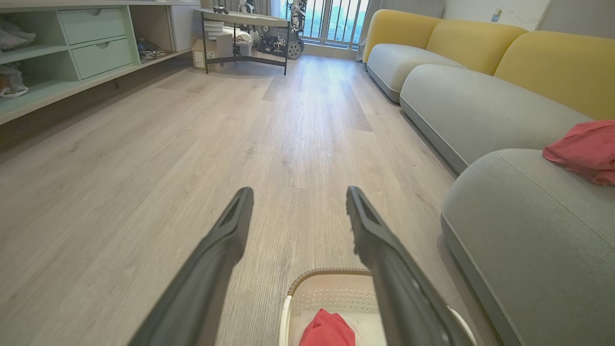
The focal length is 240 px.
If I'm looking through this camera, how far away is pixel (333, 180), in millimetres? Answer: around 954 mm
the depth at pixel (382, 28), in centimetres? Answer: around 260.4 cm
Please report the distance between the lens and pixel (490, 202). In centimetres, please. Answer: around 52.3 cm
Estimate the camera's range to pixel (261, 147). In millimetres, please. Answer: around 1112 mm
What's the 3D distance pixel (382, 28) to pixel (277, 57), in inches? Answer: around 51.2 in
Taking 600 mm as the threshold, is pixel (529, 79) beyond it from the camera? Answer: yes
